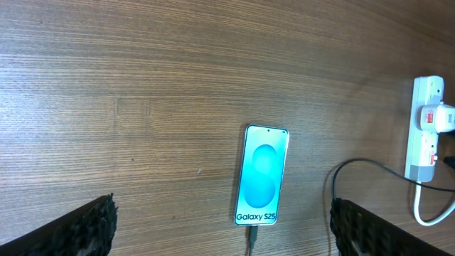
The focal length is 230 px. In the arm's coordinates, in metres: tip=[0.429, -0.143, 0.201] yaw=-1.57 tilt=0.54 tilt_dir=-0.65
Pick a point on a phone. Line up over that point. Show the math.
Phone: at (266, 139)
Going straight down, the gripper lands at: (170, 149)
Error right in the picture ≈ 0.136 m
Error up in the picture ≈ 0.011 m
Picture right, in the arm's axes = (cos(yaw), sin(yaw)) = (cos(-1.57), sin(-1.57)) = (0.001, -1.000)
Picture up, in the arm's axes = (-sin(yaw), cos(yaw)) = (1.000, 0.001)
Move = error right × picture right + error up × picture up = 0.136 × (0.001, -1.000) + 0.011 × (1.000, 0.001) = (0.011, -0.136) m
Goal = tip + move = (0.429, -0.143) + (0.011, -0.136) = (0.440, -0.279) m
Length of the move = √(0.011² + (-0.136)²) = 0.136 m
Already lined up (within 0.02 m)? 0.136 ≥ 0.02, so no
